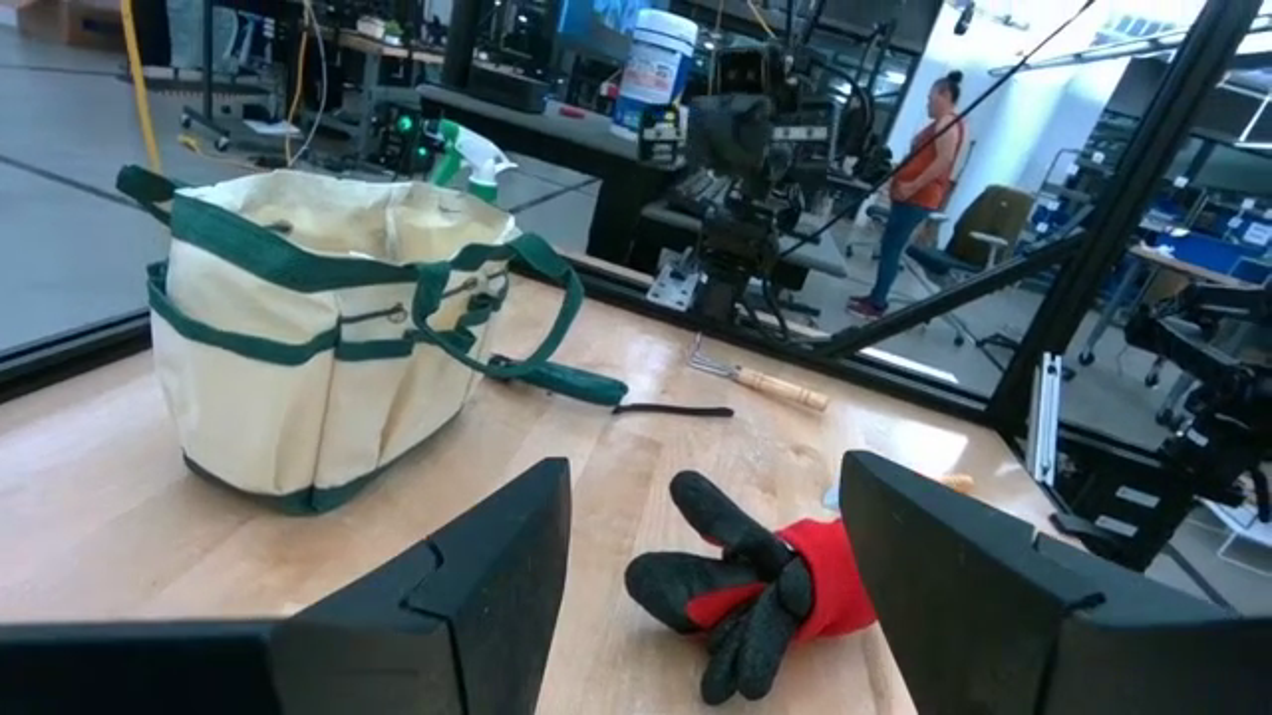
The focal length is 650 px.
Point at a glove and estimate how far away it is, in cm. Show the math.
Position in the image: (770, 596)
Edges: (678, 477), (795, 643)
Size in pixels = √((795 - 678)² + (643 - 477)²) = 203 px
Actual size ≈ 9.2 cm
Distance = focal length · actual size / size in pixels = 650 · 9.2 / 203 = 29.5 cm
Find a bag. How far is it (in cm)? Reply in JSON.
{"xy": [328, 285], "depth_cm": 28.0}
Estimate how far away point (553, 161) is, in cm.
107.1
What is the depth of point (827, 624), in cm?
31.8
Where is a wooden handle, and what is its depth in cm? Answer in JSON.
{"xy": [758, 380], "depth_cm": 64.9}
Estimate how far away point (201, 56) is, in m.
4.163
